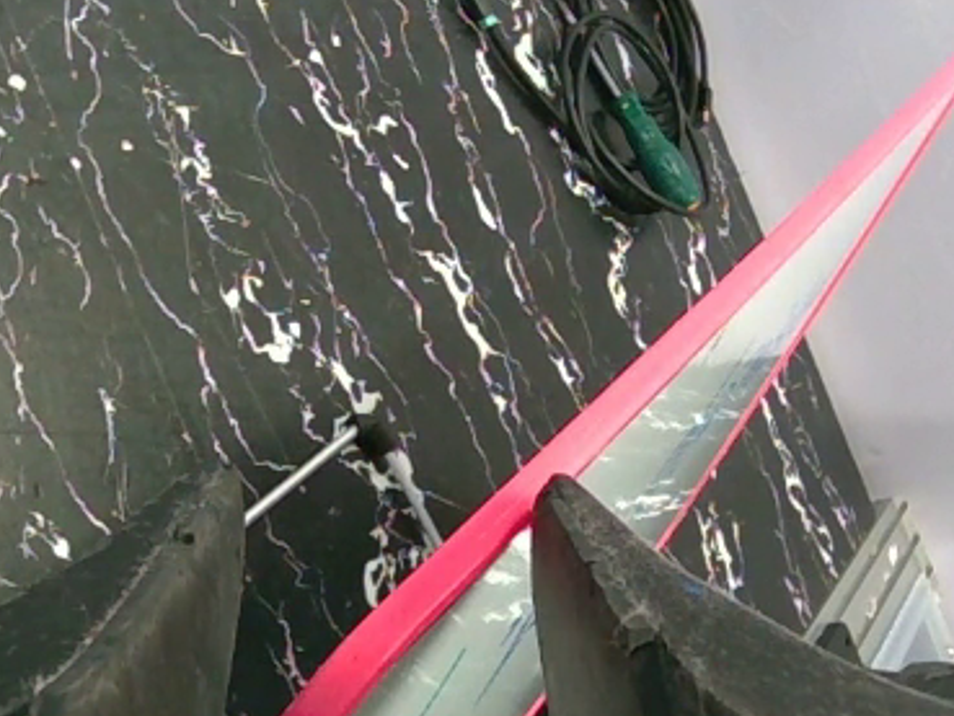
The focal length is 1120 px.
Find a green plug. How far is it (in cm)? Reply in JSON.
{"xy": [665, 169], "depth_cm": 72.8}
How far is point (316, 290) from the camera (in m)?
0.50
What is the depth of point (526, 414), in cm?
59.0
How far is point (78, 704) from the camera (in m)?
0.07
